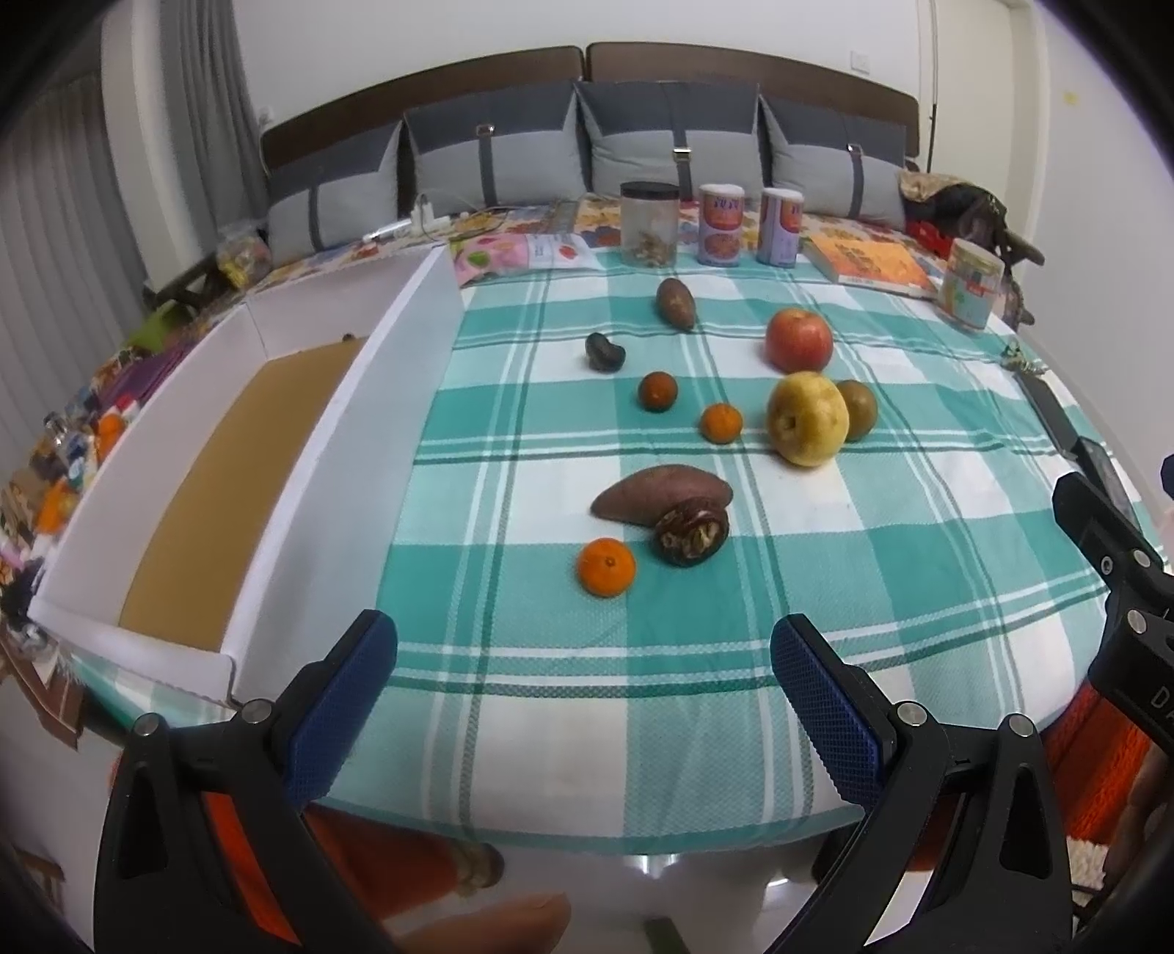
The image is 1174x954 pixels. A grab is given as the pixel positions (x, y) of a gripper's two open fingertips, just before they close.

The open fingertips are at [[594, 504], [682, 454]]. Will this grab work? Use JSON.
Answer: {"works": false, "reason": "slips"}

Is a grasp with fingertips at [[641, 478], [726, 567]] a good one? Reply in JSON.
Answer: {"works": true}

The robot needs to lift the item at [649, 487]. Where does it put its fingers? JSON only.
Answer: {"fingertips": [[650, 564], [739, 501]]}

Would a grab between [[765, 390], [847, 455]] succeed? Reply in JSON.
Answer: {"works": true}

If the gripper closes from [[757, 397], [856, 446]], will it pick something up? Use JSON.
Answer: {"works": true}

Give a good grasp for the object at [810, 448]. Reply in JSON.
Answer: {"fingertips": [[753, 402], [858, 442]]}

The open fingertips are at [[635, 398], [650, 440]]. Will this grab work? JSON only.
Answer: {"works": false, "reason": "finger_hits_object"}

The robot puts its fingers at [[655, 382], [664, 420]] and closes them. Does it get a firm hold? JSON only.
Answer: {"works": true}

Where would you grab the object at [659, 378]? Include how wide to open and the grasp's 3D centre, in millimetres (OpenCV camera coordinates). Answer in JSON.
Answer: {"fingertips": [[621, 410], [692, 390]], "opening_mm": 67, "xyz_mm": [62, -71, 365]}

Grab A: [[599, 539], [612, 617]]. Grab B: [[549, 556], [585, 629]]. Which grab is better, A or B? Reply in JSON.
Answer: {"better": "A", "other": "misses"}

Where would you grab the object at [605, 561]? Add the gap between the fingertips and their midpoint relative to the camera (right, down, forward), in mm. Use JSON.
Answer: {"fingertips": [[599, 535], [625, 619]], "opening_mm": 59, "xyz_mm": [17, 52, 261]}

